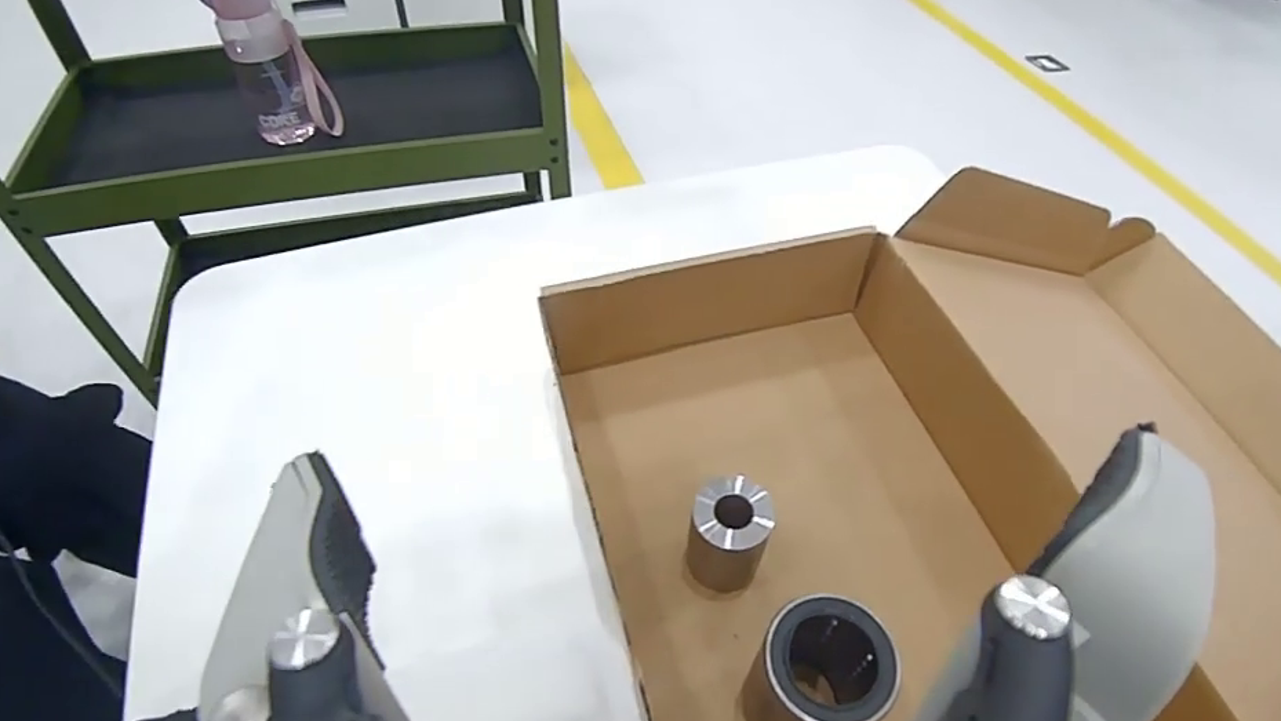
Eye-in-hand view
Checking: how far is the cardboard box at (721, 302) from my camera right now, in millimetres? 405 millimetres
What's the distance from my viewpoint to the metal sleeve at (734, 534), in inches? 11.5 inches
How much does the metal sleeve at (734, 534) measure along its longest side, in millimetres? 58 millimetres
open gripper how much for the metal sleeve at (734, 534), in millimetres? 35 millimetres
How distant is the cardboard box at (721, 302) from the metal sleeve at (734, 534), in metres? 0.165 metres
